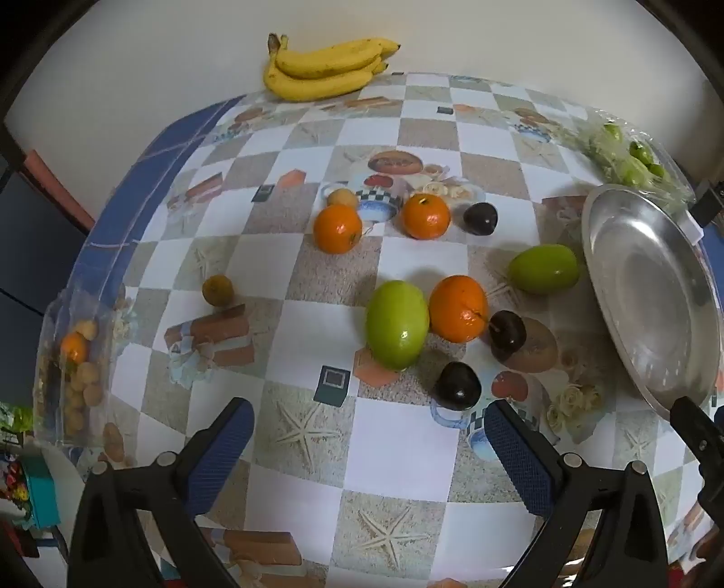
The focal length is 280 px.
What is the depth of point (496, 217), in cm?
19.1
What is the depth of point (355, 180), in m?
0.24
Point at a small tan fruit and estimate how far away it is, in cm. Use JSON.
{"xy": [343, 196], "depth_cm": 20.7}
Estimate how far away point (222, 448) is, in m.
0.08
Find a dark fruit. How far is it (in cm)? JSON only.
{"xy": [458, 388], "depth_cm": 14.8}
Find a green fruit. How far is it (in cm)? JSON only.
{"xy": [398, 317], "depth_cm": 15.2}
